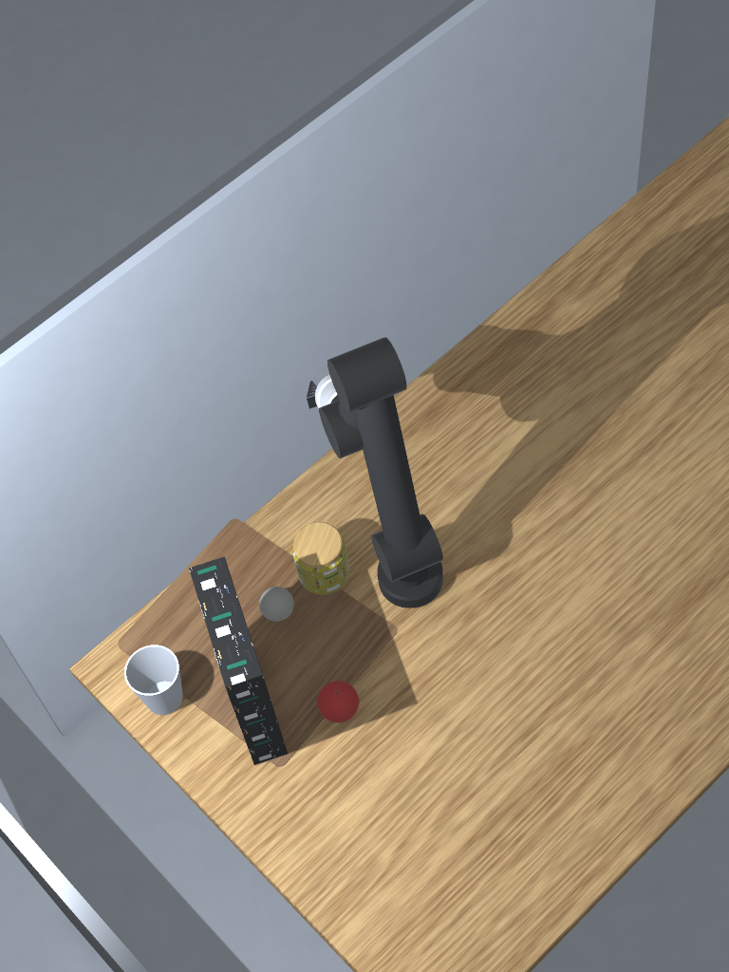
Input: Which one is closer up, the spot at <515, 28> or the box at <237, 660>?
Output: The box at <237, 660>
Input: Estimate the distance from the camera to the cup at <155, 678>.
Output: ~8.5 feet
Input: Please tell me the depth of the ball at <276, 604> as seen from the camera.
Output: ~8.5 feet
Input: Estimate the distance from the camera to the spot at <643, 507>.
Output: ~8.9 feet
